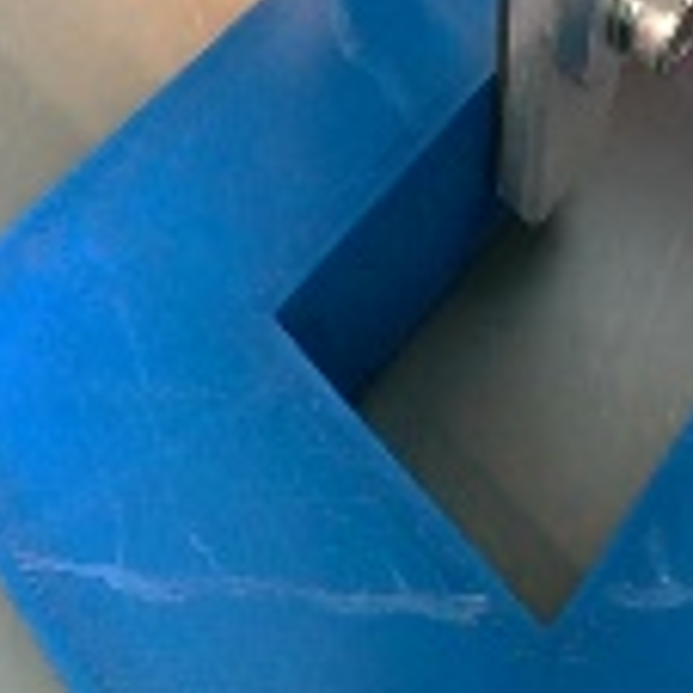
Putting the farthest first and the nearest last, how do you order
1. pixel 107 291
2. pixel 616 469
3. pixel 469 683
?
pixel 616 469 > pixel 107 291 > pixel 469 683

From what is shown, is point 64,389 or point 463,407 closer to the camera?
point 64,389

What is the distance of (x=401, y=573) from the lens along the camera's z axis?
0.10m

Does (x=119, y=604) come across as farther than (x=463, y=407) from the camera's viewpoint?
No

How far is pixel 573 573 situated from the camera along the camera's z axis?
130mm

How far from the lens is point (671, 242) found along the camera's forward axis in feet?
0.49

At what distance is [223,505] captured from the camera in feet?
0.34

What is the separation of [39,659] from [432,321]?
0.06 meters

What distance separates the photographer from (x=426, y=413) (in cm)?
13.8

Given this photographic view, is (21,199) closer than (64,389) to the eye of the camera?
No

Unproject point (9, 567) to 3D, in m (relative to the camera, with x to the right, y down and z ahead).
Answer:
(-0.034, 0.017, 0.101)

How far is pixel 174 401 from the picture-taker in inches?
4.23

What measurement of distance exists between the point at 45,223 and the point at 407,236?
0.149ft

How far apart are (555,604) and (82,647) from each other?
62mm

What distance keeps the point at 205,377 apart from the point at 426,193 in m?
0.04

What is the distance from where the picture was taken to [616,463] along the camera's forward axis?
13.6 cm

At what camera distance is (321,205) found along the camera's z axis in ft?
0.39

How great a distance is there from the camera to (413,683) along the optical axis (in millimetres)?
93

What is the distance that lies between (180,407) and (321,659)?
0.088ft

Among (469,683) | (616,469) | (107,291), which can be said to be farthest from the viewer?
(616,469)

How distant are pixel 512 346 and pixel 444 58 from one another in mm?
35

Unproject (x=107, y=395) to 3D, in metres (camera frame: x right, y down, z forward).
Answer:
(-0.026, 0.004, 0.108)

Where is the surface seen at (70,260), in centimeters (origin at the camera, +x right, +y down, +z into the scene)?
(-3.3, -0.8, 11.6)
